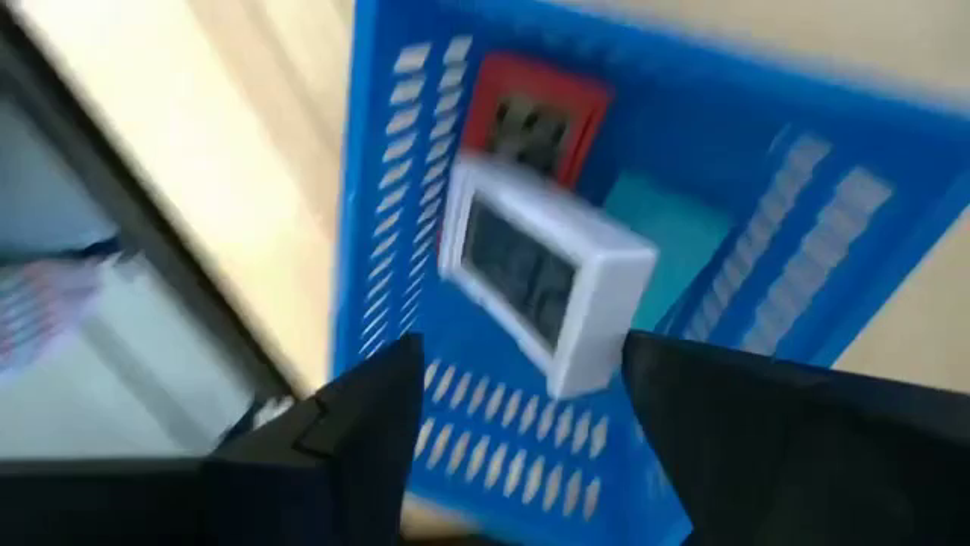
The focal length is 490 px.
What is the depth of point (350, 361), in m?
0.14
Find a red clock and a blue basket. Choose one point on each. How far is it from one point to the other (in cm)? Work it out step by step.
Red clock: pixel (537, 111), depth ≈ 13.7 cm
Blue basket: pixel (826, 161), depth ≈ 11.5 cm
Offset in the image plane ≈ 6.8 cm
Depth offset = 13.7 - 11.5 = 2.2 cm
Total distance = sqrt(offset in the image plane^2 + depth offset^2) = sqrt(6.8^2 + 2.2^2) = 7.1 cm
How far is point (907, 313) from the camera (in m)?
0.15
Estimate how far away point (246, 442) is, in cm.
6.0
